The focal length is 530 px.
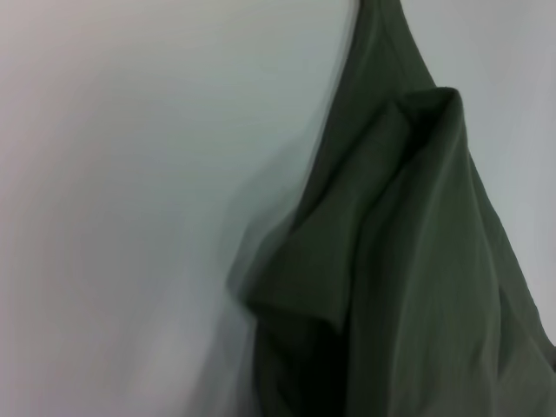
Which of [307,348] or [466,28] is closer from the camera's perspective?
[307,348]

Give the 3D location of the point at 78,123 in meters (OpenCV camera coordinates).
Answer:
(-0.046, -0.021, 0.127)

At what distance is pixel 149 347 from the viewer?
144mm

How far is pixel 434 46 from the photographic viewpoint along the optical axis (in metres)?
0.31

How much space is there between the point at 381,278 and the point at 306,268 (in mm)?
30

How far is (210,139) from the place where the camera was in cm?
16.2

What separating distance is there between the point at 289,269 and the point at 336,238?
0.071 ft

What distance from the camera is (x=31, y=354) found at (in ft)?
0.39

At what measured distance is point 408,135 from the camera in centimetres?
23.4

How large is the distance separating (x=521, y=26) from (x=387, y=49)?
31.2cm

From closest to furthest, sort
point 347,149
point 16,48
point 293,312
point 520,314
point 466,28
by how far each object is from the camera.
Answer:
point 16,48, point 293,312, point 347,149, point 466,28, point 520,314

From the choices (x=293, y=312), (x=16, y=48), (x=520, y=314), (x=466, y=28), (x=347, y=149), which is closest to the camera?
(x=16, y=48)

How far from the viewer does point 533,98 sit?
52.8cm

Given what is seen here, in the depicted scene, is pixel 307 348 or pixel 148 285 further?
pixel 307 348

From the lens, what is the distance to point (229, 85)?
0.17 meters

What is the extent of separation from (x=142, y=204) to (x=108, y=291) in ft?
0.08

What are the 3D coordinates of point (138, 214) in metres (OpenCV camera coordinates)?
(-0.035, 0.001, 0.140)

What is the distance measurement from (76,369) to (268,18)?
0.13 meters

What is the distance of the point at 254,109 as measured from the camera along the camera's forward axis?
17.9cm

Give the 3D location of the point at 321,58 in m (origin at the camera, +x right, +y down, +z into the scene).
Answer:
(0.020, -0.061, 0.214)

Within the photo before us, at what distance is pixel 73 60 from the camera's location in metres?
0.13

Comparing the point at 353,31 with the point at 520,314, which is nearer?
the point at 353,31

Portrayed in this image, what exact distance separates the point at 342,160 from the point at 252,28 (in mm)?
64
